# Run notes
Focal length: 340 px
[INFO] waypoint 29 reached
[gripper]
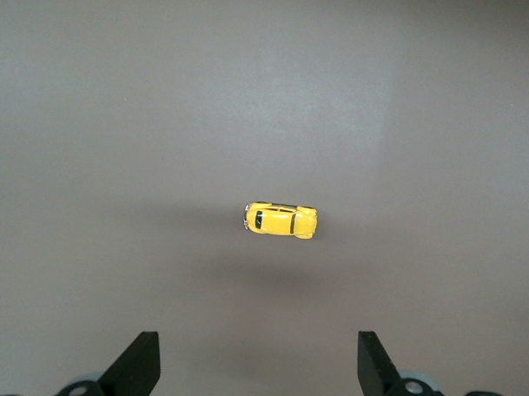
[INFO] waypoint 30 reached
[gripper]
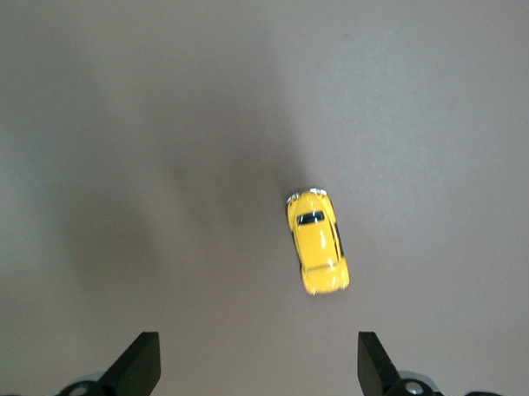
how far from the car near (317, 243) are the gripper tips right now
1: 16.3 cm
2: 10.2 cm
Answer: 1: 16.3 cm
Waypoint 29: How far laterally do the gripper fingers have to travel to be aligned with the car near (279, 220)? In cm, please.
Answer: Right: 0.9 cm
